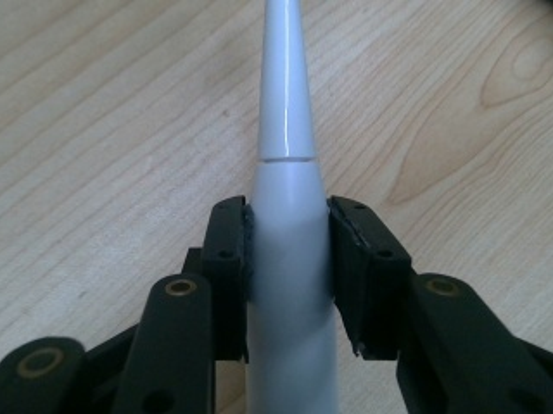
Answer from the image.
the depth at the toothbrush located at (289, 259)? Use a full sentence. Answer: The toothbrush located at (289, 259) sits 8.8 cm from the camera.
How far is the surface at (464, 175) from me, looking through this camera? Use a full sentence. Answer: The surface at (464, 175) appears at a camera distance of 14.8 cm.
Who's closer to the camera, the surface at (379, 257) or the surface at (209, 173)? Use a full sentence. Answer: Of the surface at (379, 257) and the surface at (209, 173), the camera is closer to the surface at (379, 257).
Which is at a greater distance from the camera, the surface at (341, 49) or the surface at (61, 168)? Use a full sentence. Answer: Comparing the surface at (61, 168) and the surface at (341, 49), the more distant object is the surface at (341, 49).
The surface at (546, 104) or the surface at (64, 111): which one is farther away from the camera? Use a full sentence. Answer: Between the surface at (546, 104) and the surface at (64, 111), the object deeper in the scene is the surface at (546, 104).
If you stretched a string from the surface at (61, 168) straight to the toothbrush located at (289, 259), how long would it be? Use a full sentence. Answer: distance from the surface at (61, 168) to the toothbrush located at (289, 259) is roughly 8.9 cm
